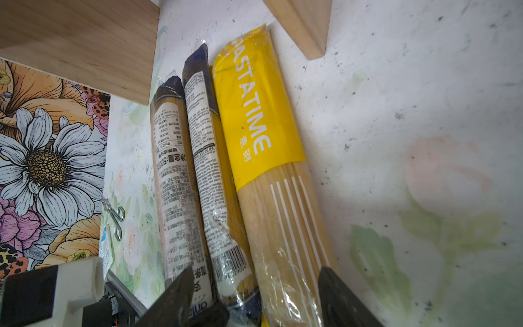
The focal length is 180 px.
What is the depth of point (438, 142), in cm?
10.5
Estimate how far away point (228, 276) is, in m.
0.153
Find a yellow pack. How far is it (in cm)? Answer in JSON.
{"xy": [262, 138], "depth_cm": 14.5}
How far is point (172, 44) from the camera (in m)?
0.343
